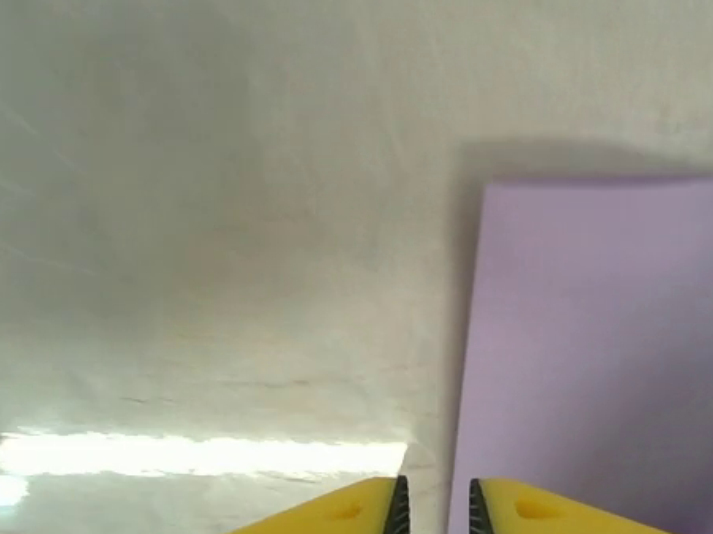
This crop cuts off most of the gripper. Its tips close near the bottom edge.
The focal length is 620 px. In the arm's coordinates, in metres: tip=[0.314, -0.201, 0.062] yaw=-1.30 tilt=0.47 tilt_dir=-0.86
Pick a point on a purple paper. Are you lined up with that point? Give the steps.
Purple paper: pixel (617, 308)
Going straight down, the gripper lands at: (347, 388)
Offset right in the picture ≈ 0.070 m
Offset up in the picture ≈ 0.009 m
Picture right, in the arm's axes = (cos(yaw), sin(yaw)) = (cos(-1.30), sin(-1.30)) = (0.267, -0.964)
Picture up, in the arm's axes = (-sin(yaw), cos(yaw)) = (0.964, 0.267)
Move = offset right × picture right + offset up × picture up = 0.070 × (0.267, -0.964) + 0.009 × (0.964, 0.267) = (0.027, -0.065) m
New position = tip + move = (0.314, -0.201) + (0.027, -0.065) = (0.341, -0.266) m
Length of the move = √(0.027² + (-0.065)²) = 0.070 m
Lined up (within 0.02 m)? 0.070 ≥ 0.02, so no
